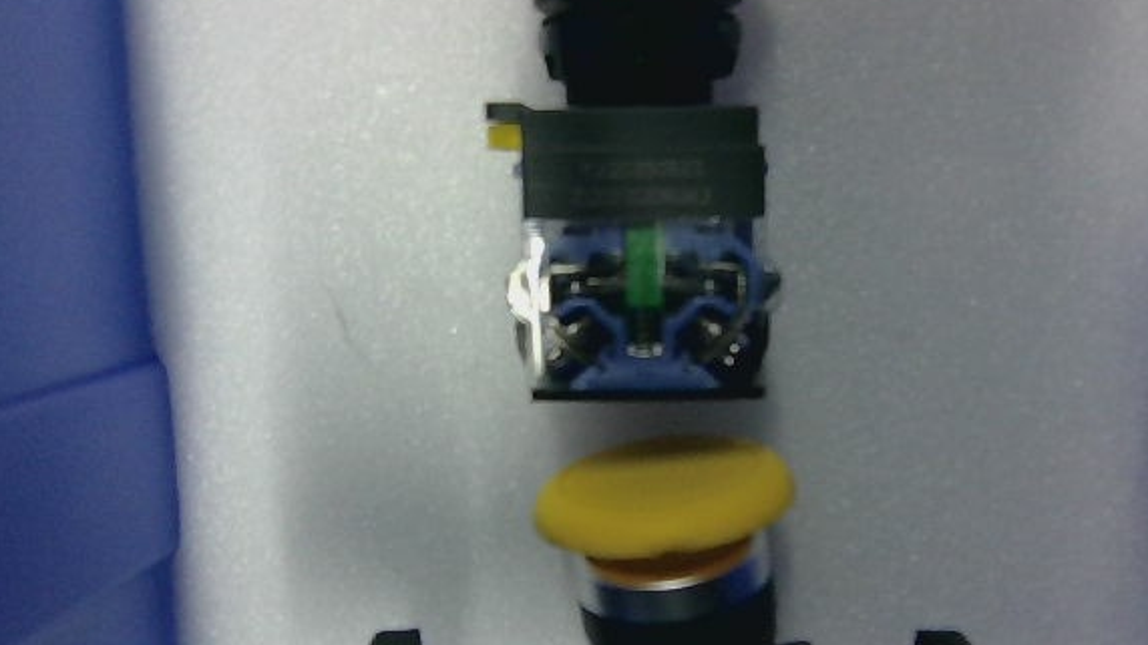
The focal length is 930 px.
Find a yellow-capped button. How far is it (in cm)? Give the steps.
Position in the image: (666, 495)
Endpoints: (536, 513), (791, 480)
Size in pixels = √((791 − 536)² + (513 − 480)²) = 257 px
Physical size ≈ 3.8 cm
Distance from the camera = focal length × physical size / size in pixels = 930 × 3.8 / 257 = 13.8 cm
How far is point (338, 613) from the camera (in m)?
0.162
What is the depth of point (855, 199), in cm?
15.4
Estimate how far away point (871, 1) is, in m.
0.151
